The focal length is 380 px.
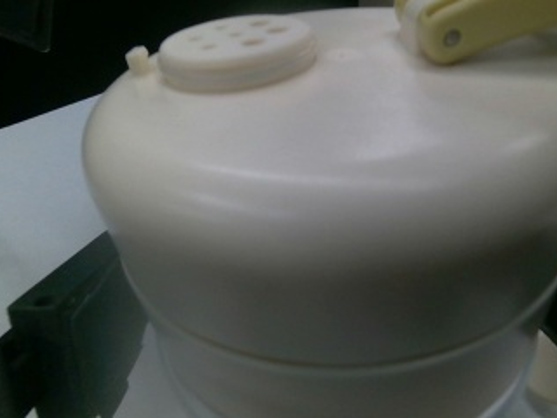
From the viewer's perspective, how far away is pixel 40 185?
271mm

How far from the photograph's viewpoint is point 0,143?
13.21 inches

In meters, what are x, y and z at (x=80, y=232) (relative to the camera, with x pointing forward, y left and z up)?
(0.223, 0.112, -0.013)

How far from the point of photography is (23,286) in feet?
0.639

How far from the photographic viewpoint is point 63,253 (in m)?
0.210

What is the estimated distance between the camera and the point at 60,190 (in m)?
0.262

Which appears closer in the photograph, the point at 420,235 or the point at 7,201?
the point at 420,235

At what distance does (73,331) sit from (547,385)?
0.409 feet

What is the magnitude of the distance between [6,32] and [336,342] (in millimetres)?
130

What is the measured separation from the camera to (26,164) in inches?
11.76

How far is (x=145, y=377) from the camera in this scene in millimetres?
147

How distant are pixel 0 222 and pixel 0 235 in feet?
0.050

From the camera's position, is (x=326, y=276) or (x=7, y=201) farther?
(x=7, y=201)

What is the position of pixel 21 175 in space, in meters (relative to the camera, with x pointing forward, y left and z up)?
(0.286, 0.186, 0.025)

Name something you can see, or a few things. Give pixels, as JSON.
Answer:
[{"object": "cap", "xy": [343, 183]}]

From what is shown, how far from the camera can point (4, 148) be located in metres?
0.326

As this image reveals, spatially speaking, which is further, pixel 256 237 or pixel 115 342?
pixel 115 342

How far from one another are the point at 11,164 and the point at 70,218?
0.365ft
